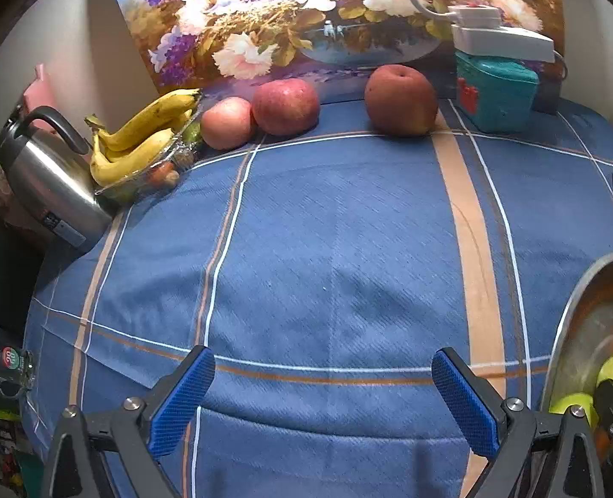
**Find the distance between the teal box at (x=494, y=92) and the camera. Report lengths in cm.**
roughly 17.7 cm

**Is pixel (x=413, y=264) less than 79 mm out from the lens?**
no

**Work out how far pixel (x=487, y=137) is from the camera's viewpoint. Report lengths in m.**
roughly 0.213 m

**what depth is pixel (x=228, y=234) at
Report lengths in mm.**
roughly 236 mm

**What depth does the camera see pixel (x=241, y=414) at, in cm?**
roughly 15.2 cm

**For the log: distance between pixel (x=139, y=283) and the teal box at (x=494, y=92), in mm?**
roughly 420 mm

